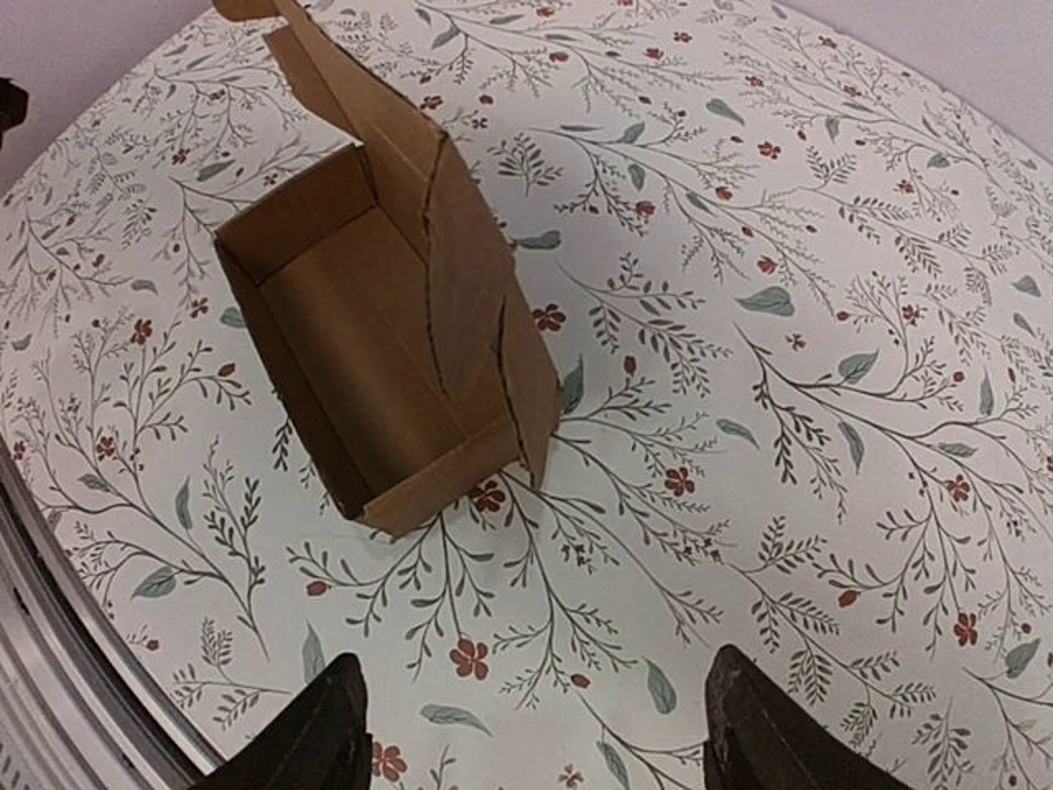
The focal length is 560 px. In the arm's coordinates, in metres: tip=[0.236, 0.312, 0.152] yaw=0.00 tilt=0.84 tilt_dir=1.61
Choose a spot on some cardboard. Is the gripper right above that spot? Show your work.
Cardboard: at (371, 270)
Where the gripper would land: (551, 647)
Gap right in the image ≈ -0.094 m
Gap up in the image ≈ 0.194 m
Image right, in the arm's axes = (cos(yaw), sin(yaw)) = (cos(0.00), sin(0.00)) = (1.000, 0.000)
Image up, in the arm's axes = (-sin(yaw), cos(yaw)) = (0.000, 1.000)
Move = gap right × image right + gap up × image up = -0.094 × (1.000, 0.000) + 0.194 × (0.000, 1.000) = (-0.094, 0.194) m
Goal = tip + move = (0.236, 0.312) + (-0.094, 0.194) = (0.142, 0.506) m
Distance to move = √((-0.094)² + 0.194²) = 0.216 m
Lined up (within 0.02 m)? 0.216 ≥ 0.02, so no
